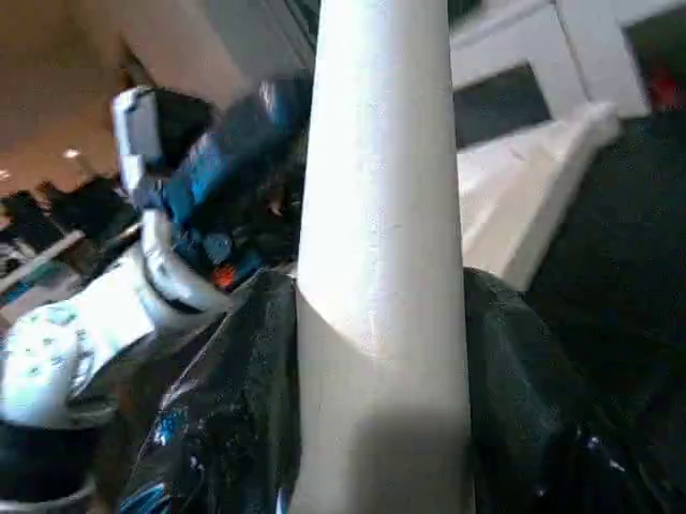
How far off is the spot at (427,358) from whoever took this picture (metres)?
Estimated at 0.083 m.
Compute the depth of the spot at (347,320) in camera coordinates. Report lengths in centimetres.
The spot at (347,320) sits about 8.5 cm away.
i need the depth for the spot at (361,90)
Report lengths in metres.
I'd say 0.103 m.
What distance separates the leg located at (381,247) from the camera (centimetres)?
That's 8.8 cm.
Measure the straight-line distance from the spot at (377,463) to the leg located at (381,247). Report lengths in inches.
Roughly 1.7 in in a straight line.
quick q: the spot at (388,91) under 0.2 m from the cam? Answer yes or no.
Yes
